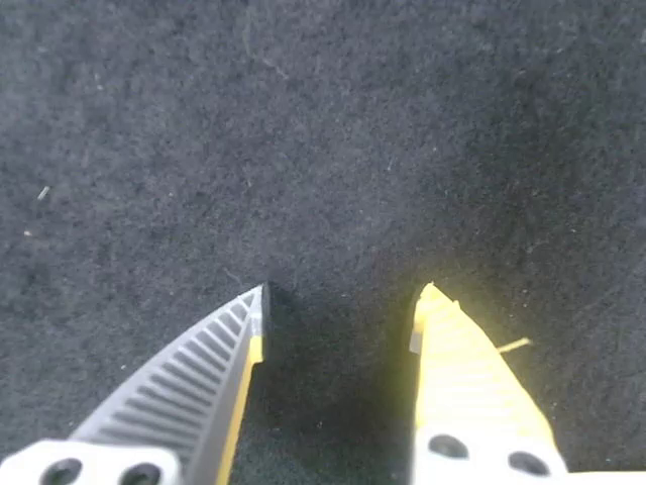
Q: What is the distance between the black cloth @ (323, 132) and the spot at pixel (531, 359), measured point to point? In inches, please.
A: 3.6
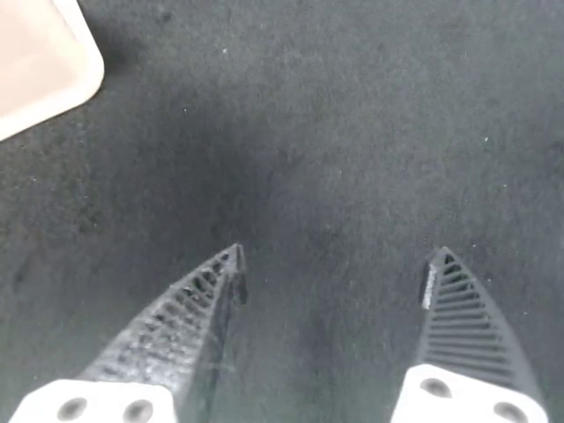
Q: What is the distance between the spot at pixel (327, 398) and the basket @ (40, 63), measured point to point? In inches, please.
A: 7.0
